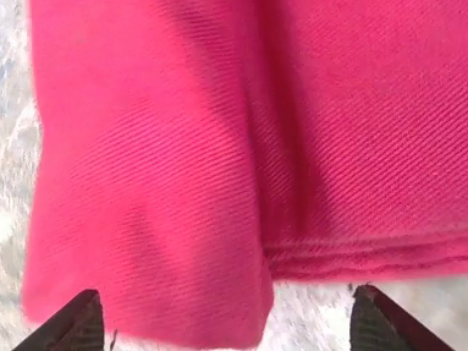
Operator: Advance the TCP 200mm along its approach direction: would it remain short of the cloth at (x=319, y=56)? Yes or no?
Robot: no
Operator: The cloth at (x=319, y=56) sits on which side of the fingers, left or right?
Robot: right
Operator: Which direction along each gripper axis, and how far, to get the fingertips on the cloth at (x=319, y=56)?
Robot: right 28mm, up 33mm and forward 66mm
